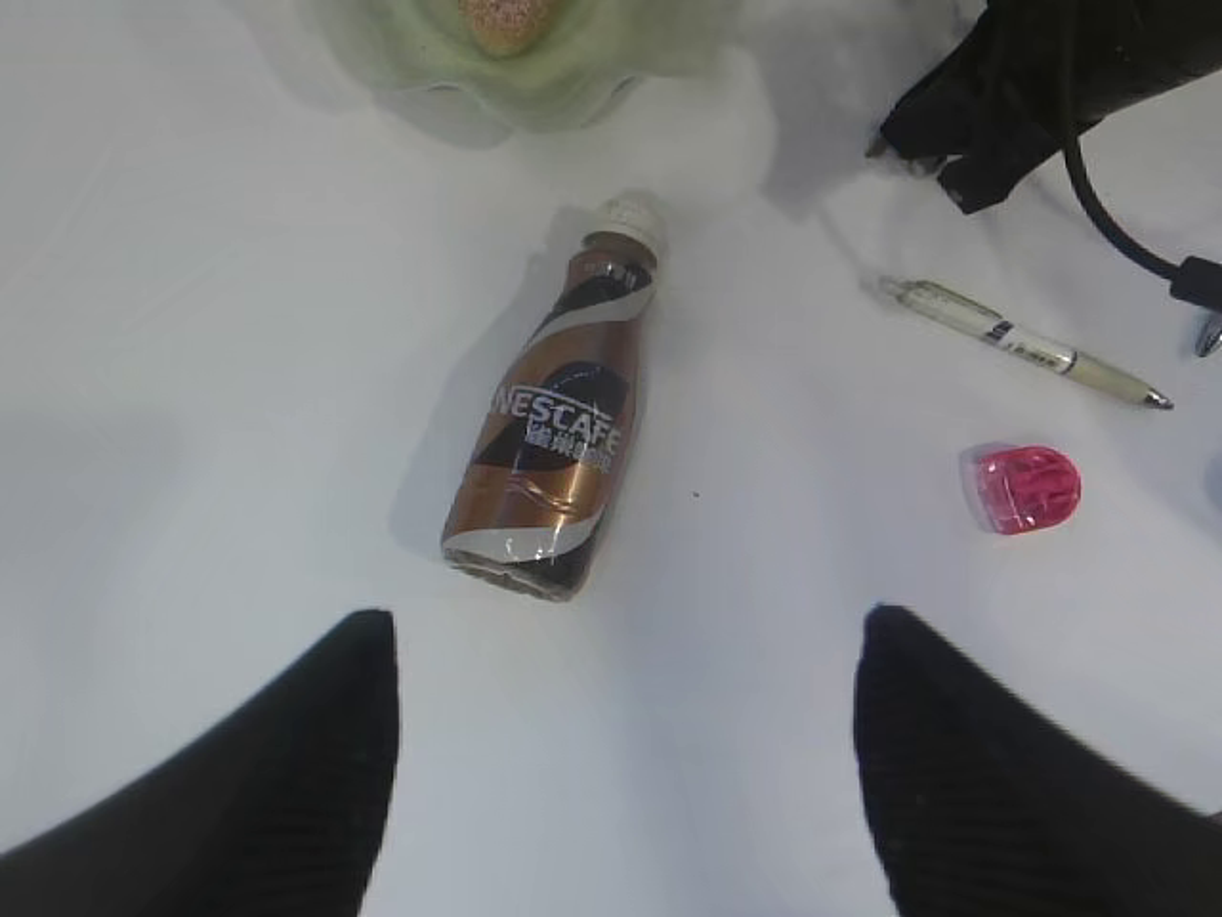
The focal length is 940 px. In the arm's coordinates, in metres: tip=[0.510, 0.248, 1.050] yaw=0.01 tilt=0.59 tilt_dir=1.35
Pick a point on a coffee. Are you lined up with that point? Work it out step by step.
Coffee: pixel (556, 430)
Going straight down, the gripper lands at: (519, 638)
Error right in the picture ≈ 0.008 m
Error up in the picture ≈ 0.076 m
Picture right, in the arm's axes = (cos(yaw), sin(yaw)) = (cos(0.01), sin(0.01)) = (1.000, 0.010)
Picture up, in the arm's axes = (-sin(yaw), cos(yaw)) = (-0.010, 1.000)
Move = error right × picture right + error up × picture up = 0.008 × (1.000, 0.010) + 0.076 × (-0.010, 1.000) = (0.007, 0.076) m
Target = tip + move = (0.510, 0.248) + (0.007, 0.076) = (0.517, 0.324) m
Distance to move = √(0.007² + 0.076²) = 0.076 m
Lined up (within 0.02 m)? 0.076 ≥ 0.02, so no
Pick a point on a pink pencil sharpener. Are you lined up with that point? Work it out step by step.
Pink pencil sharpener: pixel (1026, 488)
Going straight down, the gripper lands at: (519, 638)
Error right in the picture ≈ 0.221 m
Error up in the picture ≈ 0.067 m
Picture right, in the arm's axes = (cos(yaw), sin(yaw)) = (cos(0.01), sin(0.01)) = (1.000, 0.010)
Picture up, in the arm's axes = (-sin(yaw), cos(yaw)) = (-0.010, 1.000)
Move = error right × picture right + error up × picture up = 0.221 × (1.000, 0.010) + 0.067 × (-0.010, 1.000) = (0.220, 0.069) m
Target = tip + move = (0.510, 0.248) + (0.220, 0.069) = (0.730, 0.317) m
Distance to move = √(0.220² + 0.069²) = 0.231 m
Lined up (within 0.02 m)? 0.231 ≥ 0.02, so no
